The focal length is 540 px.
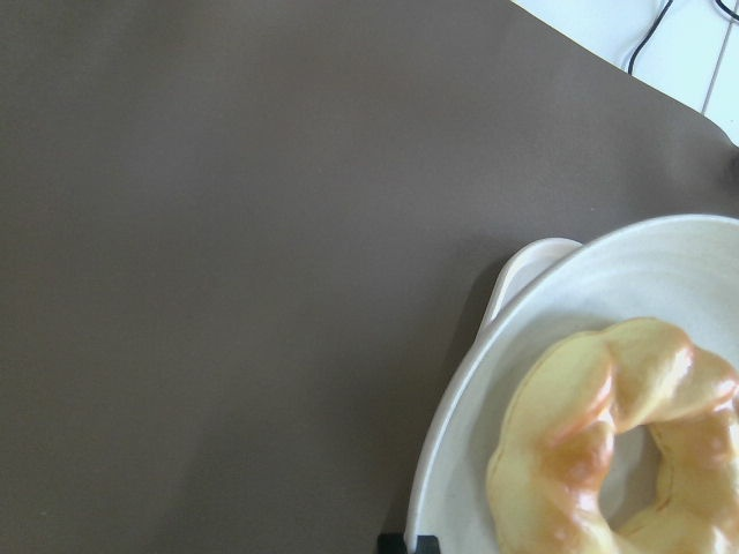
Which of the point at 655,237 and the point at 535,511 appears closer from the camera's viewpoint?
the point at 535,511

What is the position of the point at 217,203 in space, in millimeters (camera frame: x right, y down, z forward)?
(-54, -27, 192)

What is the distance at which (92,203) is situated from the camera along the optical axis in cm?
18.0

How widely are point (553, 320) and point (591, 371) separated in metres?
0.023

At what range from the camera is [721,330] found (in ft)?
0.671

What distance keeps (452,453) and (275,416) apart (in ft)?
0.199

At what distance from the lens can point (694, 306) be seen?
20.1cm

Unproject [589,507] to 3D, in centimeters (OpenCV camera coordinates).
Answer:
(6.5, 6.8, 16.0)

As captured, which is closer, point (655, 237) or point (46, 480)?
point (46, 480)

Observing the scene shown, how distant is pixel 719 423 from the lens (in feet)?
0.588

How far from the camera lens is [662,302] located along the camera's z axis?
198 millimetres

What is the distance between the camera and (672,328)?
0.175 meters

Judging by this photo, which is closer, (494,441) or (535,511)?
(535,511)

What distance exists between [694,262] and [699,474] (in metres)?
0.075

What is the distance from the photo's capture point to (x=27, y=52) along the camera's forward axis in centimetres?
18.3

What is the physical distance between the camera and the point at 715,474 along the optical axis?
18.0 centimetres

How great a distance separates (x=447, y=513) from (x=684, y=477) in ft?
0.283

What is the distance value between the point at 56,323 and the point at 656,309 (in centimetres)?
20.7

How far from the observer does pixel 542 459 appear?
165 mm

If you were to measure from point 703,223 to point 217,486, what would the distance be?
18.8 centimetres

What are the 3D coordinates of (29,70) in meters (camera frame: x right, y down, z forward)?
(-0.116, -0.071, 0.182)
